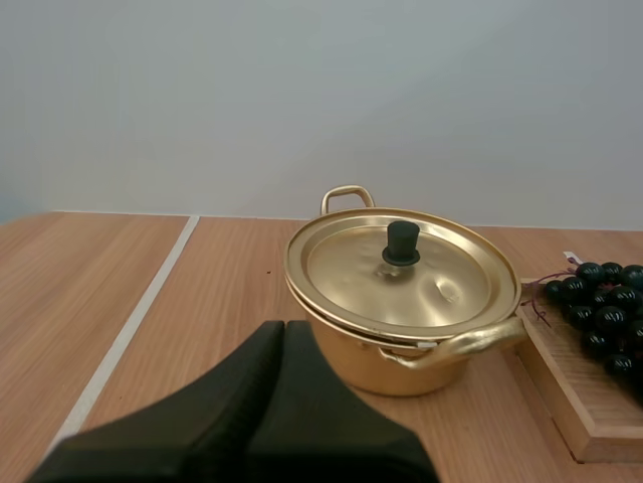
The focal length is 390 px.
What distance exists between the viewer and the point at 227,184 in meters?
0.472

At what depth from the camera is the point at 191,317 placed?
1.094 feet

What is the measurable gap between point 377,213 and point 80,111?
1.133 feet

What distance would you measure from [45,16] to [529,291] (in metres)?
0.531

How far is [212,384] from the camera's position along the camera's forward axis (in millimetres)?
77

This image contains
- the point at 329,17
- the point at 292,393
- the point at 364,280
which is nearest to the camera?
the point at 292,393

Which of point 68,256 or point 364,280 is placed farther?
point 68,256

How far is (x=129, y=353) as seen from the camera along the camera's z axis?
0.296 metres

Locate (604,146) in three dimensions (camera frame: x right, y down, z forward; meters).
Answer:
(0.322, -0.110, 0.452)

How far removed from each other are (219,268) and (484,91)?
1.111 ft

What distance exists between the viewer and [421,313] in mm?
241

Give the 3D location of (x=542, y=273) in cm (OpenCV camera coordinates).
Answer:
(22.9, 3.5, 41.6)

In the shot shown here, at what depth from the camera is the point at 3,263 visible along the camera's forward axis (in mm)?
388

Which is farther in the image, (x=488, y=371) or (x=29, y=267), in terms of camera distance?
(x=29, y=267)

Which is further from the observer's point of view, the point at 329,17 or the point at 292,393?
the point at 329,17

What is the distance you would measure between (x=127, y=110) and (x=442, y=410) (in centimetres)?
42.7

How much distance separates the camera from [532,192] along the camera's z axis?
0.482 m

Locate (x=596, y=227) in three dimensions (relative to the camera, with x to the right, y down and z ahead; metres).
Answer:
(0.351, -0.017, 0.508)

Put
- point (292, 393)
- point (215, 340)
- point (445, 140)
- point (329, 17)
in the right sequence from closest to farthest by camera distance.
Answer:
1. point (292, 393)
2. point (215, 340)
3. point (329, 17)
4. point (445, 140)

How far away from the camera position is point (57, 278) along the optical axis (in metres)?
0.371

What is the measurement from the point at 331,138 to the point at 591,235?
352 millimetres

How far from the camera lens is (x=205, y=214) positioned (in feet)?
1.618

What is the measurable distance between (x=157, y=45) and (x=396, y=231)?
31.5cm
